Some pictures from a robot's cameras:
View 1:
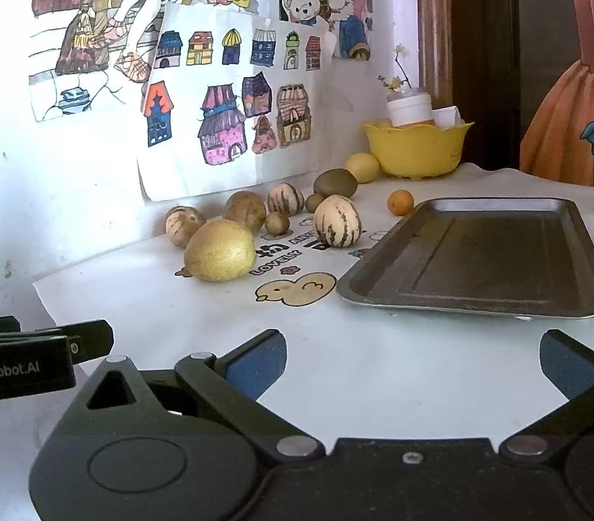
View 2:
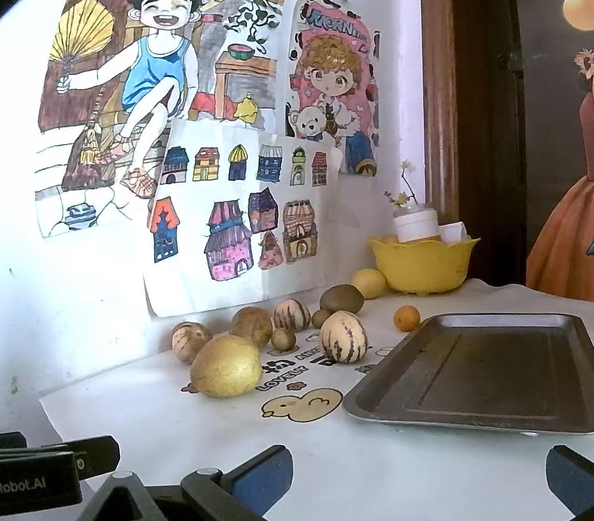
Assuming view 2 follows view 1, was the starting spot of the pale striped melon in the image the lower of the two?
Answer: no
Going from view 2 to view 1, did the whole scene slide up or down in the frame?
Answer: up
